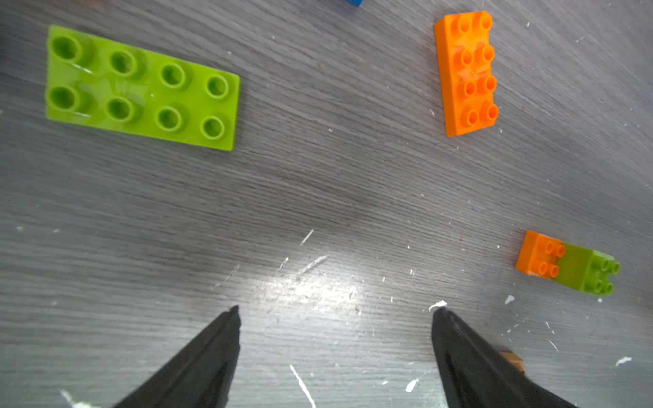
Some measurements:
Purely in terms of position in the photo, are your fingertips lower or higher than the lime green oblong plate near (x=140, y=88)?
lower
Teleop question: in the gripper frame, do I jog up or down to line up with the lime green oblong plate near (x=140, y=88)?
up
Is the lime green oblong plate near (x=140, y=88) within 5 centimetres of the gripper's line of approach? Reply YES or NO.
NO
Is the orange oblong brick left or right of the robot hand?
right
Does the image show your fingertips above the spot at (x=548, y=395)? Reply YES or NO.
YES
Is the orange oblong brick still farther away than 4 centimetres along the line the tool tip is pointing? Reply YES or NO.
YES
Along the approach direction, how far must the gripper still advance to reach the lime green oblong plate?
3.5 centimetres
